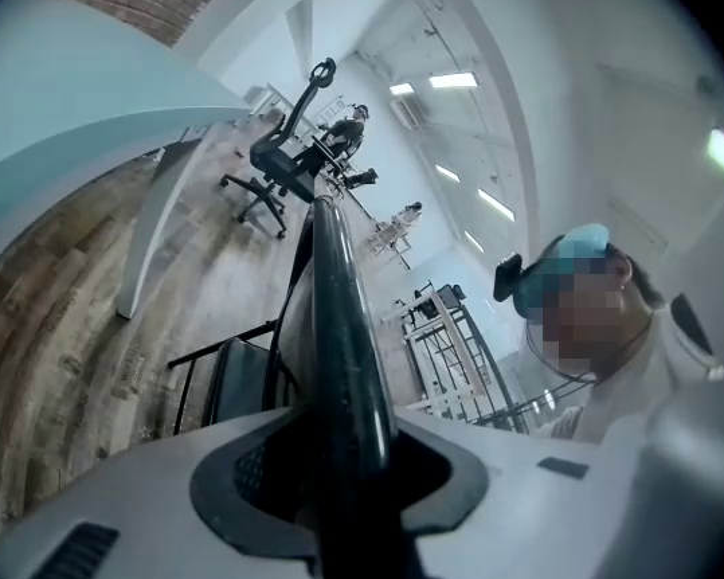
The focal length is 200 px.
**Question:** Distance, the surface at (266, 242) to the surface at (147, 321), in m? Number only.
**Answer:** 1.056

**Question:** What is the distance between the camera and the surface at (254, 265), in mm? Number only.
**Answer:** 1200

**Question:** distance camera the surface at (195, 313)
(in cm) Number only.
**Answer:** 70.1

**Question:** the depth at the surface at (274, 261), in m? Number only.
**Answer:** 1.402

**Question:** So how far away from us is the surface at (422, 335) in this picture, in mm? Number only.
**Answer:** 3205

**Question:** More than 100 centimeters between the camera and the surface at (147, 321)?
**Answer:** No

